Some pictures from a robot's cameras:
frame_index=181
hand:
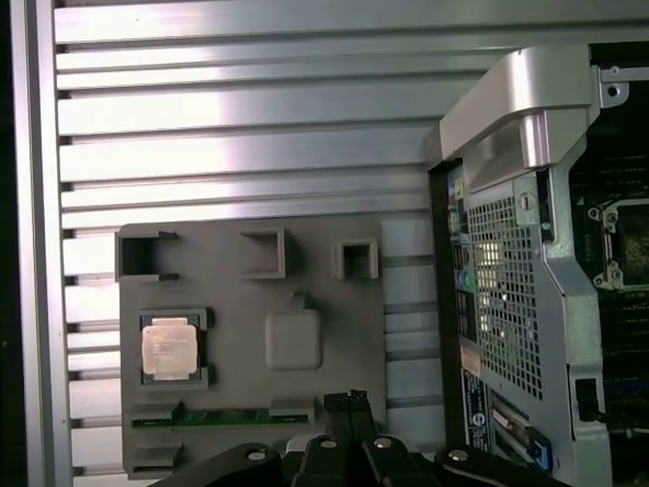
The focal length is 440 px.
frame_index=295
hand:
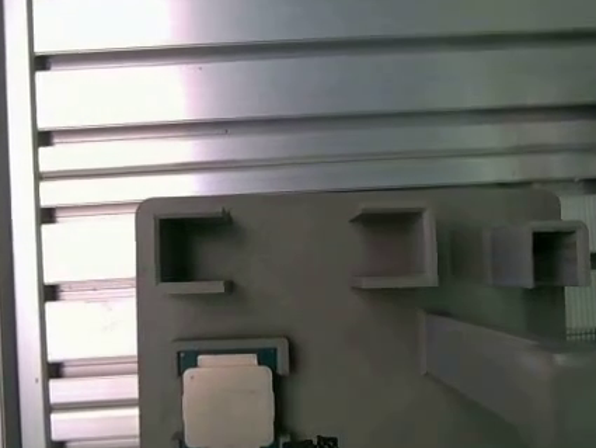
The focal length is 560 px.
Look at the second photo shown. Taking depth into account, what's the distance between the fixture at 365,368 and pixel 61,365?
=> 15.6 centimetres
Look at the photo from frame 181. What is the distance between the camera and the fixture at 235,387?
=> 35.8 centimetres
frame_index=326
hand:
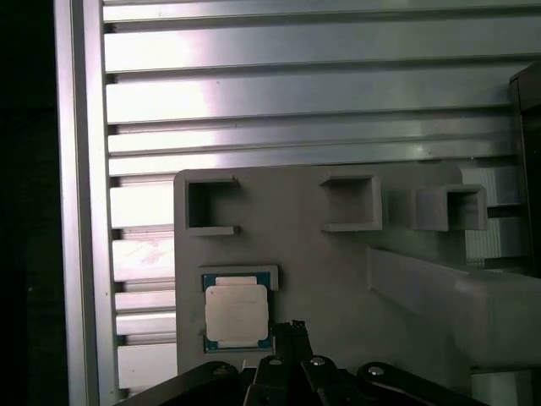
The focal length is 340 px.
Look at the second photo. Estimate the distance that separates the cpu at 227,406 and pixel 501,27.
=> 24.1 centimetres
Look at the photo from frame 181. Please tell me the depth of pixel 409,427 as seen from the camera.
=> 36.6 centimetres
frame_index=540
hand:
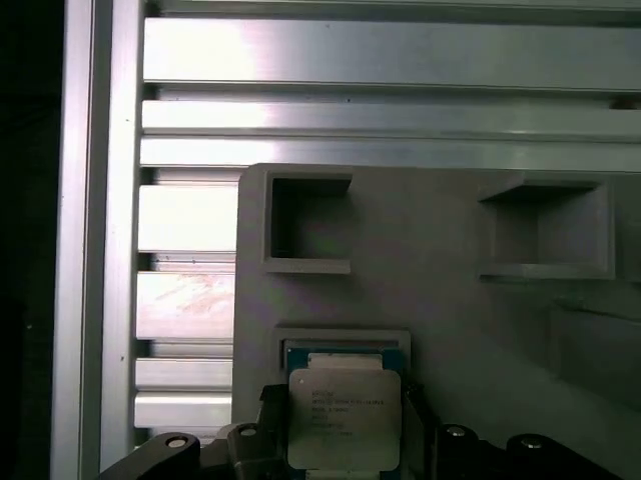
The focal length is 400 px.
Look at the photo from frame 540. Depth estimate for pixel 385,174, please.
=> 18.0 centimetres
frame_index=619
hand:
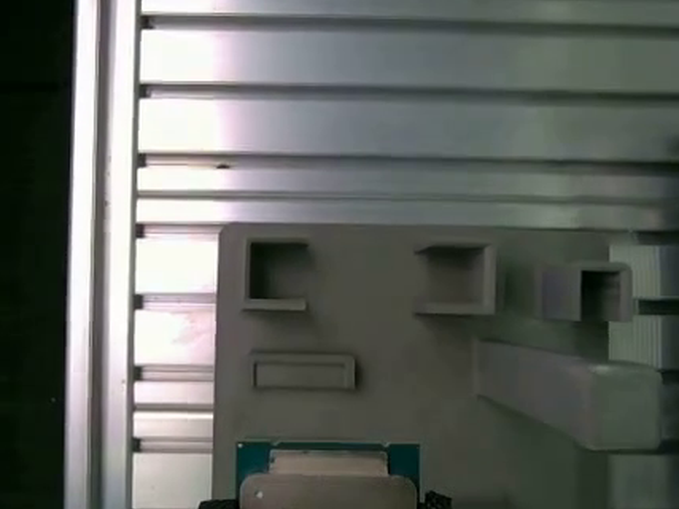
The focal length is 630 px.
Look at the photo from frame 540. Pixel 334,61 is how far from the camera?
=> 18.7 centimetres
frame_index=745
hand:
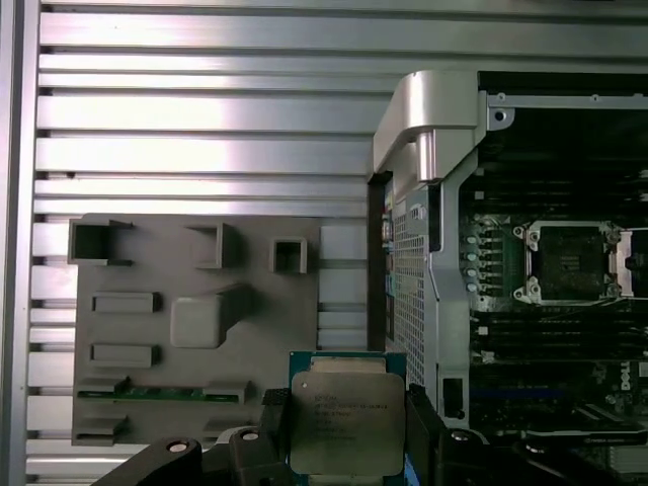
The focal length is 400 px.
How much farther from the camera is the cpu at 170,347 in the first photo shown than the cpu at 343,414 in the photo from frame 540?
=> 19.5 centimetres
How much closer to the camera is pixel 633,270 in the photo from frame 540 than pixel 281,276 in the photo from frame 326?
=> 7.0 centimetres
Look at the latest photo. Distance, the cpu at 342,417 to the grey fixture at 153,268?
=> 27.3 centimetres
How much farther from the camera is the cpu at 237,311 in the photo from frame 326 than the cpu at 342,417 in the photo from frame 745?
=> 8.1 centimetres
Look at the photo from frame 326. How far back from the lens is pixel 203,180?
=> 21.1 centimetres
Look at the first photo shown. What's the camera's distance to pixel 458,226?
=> 33.8 centimetres
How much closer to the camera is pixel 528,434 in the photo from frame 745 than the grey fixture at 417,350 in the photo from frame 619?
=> 6.8 centimetres
